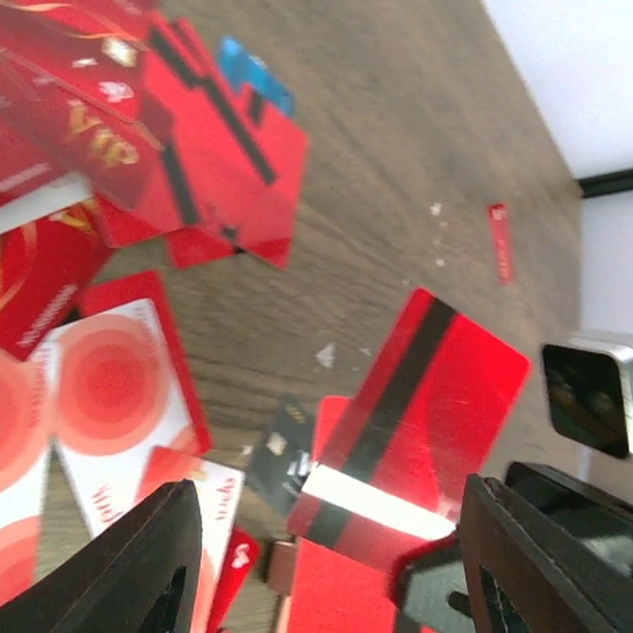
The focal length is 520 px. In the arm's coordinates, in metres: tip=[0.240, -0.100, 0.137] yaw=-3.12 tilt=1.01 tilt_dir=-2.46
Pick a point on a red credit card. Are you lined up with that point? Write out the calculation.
Red credit card: pixel (11, 286)
Going straight down, the gripper lands at: (37, 452)
Gap right in the picture ≈ -0.012 m
Gap up in the picture ≈ 0.056 m
Picture right, in the arm's axes = (cos(yaw), sin(yaw)) = (cos(-3.12), sin(-3.12)) = (-1.000, -0.022)
Picture up, in the arm's axes = (-sin(yaw), cos(yaw)) = (0.022, -1.000)
Move = gap right × picture right + gap up × picture up = -0.012 × (-1.000, -0.022) + 0.056 × (0.022, -1.000) = (0.013, -0.056) m
New position = tip + move = (0.240, -0.100) + (0.013, -0.056) = (0.253, -0.156) m
Distance to move = √(0.013² + (-0.056)²) = 0.057 m
Lined up (within 0.02 m)? 0.057 ≥ 0.02, so no
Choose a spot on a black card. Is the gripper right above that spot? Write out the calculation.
Black card: pixel (280, 462)
Going straight down, the gripper lands at: (37, 452)
Gap right in the picture ≈ 0.124 m
Gap up in the picture ≈ -0.019 m
Picture right, in the arm's axes = (cos(yaw), sin(yaw)) = (cos(-3.12), sin(-3.12)) = (-1.000, -0.022)
Picture up, in the arm's axes = (-sin(yaw), cos(yaw)) = (0.022, -1.000)
Move = gap right × picture right + gap up × picture up = 0.124 × (-1.000, -0.022) + (-0.019) × (0.022, -1.000) = (-0.124, 0.016) m
New position = tip + move = (0.240, -0.100) + (-0.124, 0.016) = (0.116, -0.084) m
Distance to move = √((-0.124)² + 0.016²) = 0.125 m
Lined up (within 0.02 m)? 0.125 ≥ 0.02, so no
